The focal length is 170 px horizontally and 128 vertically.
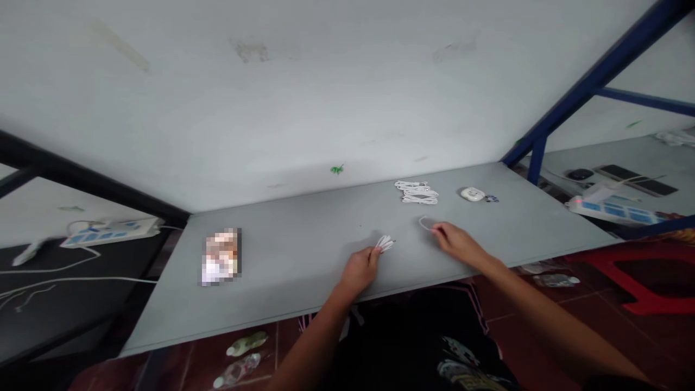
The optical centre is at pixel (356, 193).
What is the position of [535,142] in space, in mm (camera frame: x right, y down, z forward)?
(560, -214, 545)

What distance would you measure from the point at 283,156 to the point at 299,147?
0.185 ft

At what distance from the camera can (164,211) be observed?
0.521 metres

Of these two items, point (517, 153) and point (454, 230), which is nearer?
point (454, 230)

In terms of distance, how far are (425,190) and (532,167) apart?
38.1cm

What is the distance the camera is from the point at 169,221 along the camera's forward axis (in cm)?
55.4

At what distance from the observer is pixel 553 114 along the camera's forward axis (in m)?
0.477

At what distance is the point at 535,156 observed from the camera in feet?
1.846

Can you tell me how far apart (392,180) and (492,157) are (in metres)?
0.370

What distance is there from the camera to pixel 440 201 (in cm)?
81.9

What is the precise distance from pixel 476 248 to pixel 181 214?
81.5cm

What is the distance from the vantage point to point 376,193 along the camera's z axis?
0.555 meters

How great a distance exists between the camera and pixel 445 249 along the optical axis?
369mm

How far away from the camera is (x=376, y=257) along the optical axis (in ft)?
1.198

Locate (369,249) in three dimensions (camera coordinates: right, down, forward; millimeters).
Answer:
(27, 163, 383)

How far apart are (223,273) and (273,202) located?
26.2 cm

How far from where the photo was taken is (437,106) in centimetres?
51.2

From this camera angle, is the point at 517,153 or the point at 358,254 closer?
the point at 358,254

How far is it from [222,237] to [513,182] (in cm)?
96.2

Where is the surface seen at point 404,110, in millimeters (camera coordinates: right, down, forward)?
(138, -319, 501)
